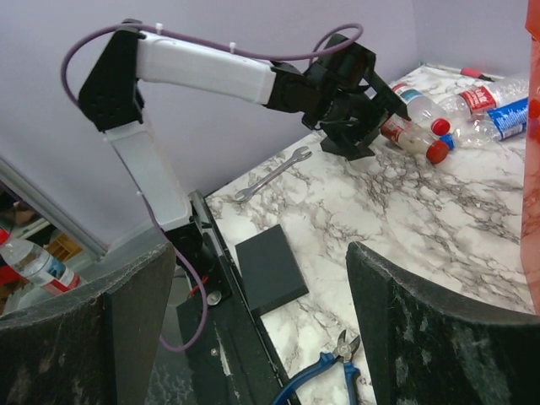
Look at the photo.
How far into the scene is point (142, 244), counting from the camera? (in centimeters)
I'd say 83 cm.
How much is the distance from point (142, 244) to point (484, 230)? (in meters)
I get 0.74 m.
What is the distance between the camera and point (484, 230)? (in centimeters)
Somewhere near 50 cm.
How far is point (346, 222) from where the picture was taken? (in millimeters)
Depth: 620 mm.
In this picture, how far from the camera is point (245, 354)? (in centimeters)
51 cm.
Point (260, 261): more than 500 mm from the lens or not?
Yep.
